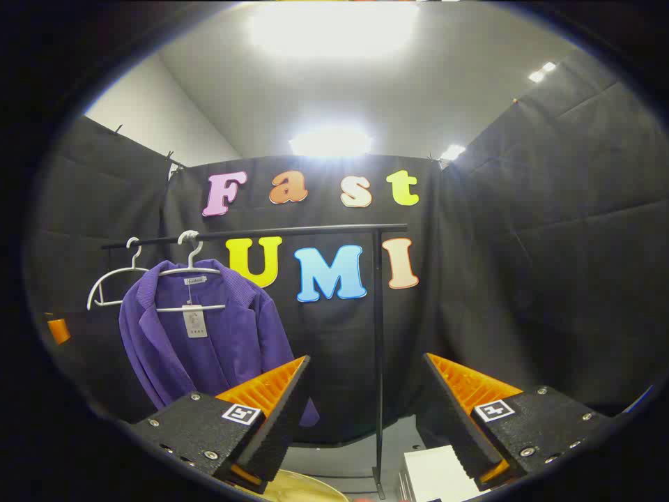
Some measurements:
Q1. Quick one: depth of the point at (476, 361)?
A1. 674 millimetres

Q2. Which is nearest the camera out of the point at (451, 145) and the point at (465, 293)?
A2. The point at (465, 293)

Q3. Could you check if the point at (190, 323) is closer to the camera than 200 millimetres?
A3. No

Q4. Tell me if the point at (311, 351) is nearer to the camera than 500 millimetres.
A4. No

